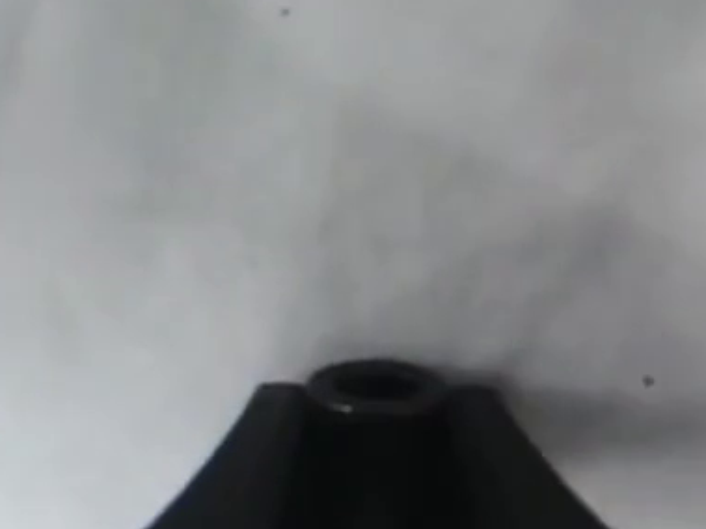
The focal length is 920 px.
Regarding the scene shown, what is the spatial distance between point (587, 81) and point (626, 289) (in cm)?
2.6

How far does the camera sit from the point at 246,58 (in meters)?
0.12

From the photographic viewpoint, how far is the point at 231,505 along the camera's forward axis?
0.285 feet

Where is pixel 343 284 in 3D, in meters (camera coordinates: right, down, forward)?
(-0.001, 0.003, 0.121)

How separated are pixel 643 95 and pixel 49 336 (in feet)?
0.28

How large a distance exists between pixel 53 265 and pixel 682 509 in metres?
0.09

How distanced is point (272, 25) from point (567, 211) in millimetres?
44

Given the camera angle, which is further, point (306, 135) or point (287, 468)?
point (306, 135)

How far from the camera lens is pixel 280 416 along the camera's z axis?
105 mm

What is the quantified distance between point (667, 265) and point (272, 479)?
0.180 ft

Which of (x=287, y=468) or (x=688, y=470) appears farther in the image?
(x=688, y=470)

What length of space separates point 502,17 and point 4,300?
0.08 metres

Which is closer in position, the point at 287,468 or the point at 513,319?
the point at 287,468

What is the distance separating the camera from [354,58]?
11.4 cm

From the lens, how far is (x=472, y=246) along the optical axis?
11.7 centimetres

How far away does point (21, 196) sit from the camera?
127 millimetres

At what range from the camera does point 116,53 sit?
12.0 centimetres

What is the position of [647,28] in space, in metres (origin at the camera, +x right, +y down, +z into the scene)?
(0.035, -0.028, 0.107)

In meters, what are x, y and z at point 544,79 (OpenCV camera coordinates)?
(0.023, -0.023, 0.110)

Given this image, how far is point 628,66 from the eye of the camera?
10.8 cm

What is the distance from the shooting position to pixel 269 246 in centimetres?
12.2
